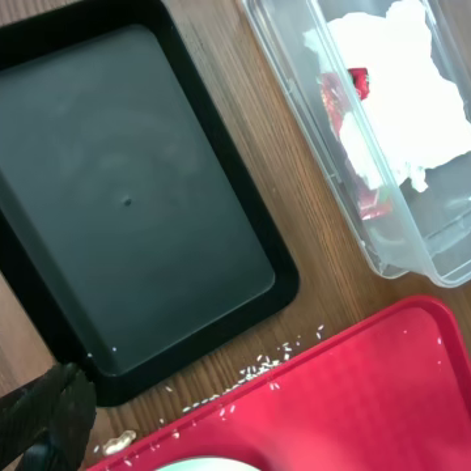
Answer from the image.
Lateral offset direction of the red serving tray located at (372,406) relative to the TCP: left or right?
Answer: right
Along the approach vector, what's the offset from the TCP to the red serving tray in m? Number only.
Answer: 0.230
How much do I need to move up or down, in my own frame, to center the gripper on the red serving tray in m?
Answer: 0.261 down
